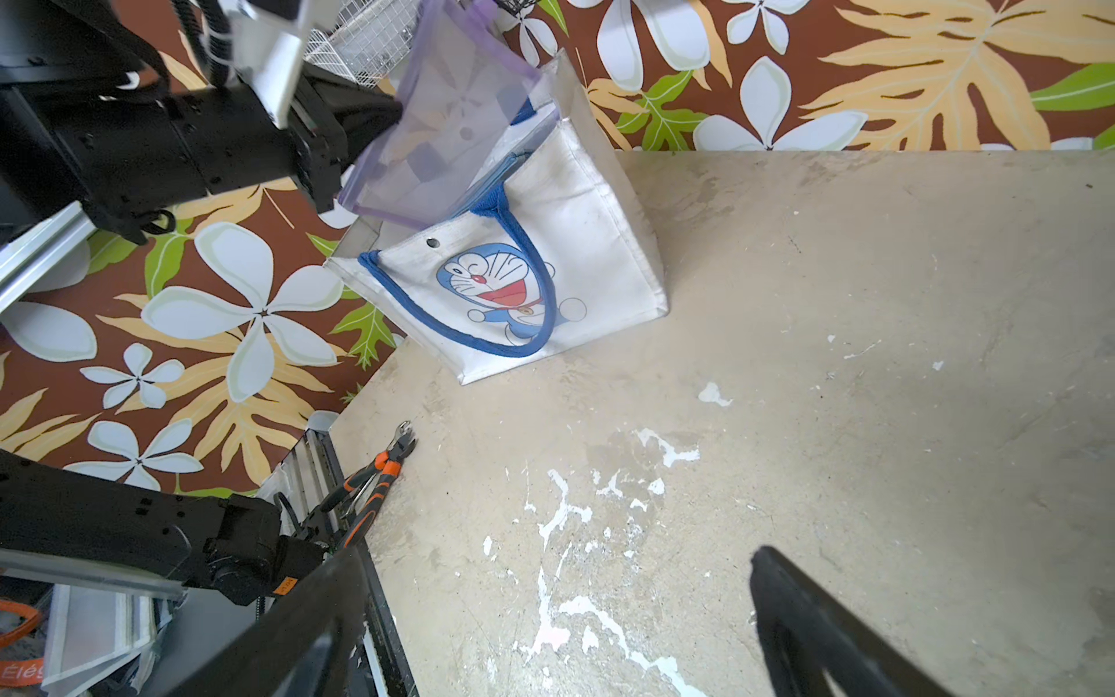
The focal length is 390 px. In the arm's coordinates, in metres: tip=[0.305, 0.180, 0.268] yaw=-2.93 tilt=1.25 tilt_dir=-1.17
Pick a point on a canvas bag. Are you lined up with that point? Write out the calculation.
Canvas bag: pixel (579, 200)
Going straight down, the gripper lands at: (742, 671)
Gap right in the image ≈ -0.020 m
Gap up in the image ≈ 0.307 m
Image right, in the arm's axes = (cos(yaw), sin(yaw)) = (cos(-2.93), sin(-2.93)) = (-0.978, -0.210)
Image up, in the arm's axes = (-sin(yaw), cos(yaw)) = (0.210, -0.978)
Move = gap right × image right + gap up × image up = -0.020 × (-0.978, -0.210) + 0.307 × (0.210, -0.978) = (0.084, -0.296) m
Goal = tip + move = (0.305, 0.180) + (0.084, -0.296) = (0.389, -0.116) m
Distance to move = √(0.084² + (-0.296)²) = 0.308 m
Lined up (within 0.02 m)? 0.308 ≥ 0.02, so no
